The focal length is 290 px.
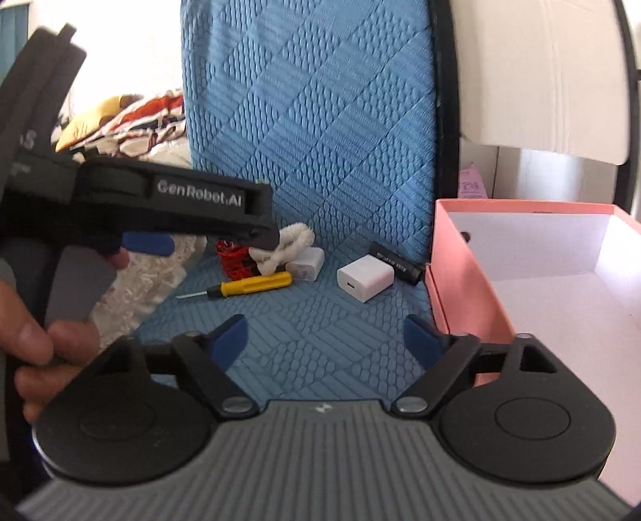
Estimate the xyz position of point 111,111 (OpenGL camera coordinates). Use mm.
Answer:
(-1128, 702, -1153)

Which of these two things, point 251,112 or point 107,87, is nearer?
point 251,112

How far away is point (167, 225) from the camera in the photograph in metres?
0.129

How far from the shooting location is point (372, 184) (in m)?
0.382

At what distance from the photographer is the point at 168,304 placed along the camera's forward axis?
37.1 centimetres

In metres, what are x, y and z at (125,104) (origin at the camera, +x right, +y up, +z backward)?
(-1.079, 0.757, -1.205)

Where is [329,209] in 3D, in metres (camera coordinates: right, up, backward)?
(0.006, 0.049, -0.416)

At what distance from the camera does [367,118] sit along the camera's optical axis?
1.122 feet

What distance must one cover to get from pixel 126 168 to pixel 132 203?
1.6 cm

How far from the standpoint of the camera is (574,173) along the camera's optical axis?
1.932 feet

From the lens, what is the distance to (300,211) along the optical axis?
42.7cm

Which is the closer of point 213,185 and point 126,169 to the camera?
point 126,169

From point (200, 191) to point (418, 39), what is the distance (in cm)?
31.0

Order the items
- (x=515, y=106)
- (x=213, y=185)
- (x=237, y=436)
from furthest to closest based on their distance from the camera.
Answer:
(x=515, y=106) → (x=213, y=185) → (x=237, y=436)

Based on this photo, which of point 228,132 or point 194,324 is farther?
point 228,132

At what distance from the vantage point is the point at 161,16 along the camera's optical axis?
1.042 metres

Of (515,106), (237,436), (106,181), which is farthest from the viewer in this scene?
(515,106)

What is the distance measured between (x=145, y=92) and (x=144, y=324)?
1455mm

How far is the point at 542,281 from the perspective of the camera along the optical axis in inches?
13.60

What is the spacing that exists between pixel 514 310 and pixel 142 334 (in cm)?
47.5

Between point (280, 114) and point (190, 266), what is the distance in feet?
0.893

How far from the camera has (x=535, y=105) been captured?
0.267 meters

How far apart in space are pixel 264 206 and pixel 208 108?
1.069 feet
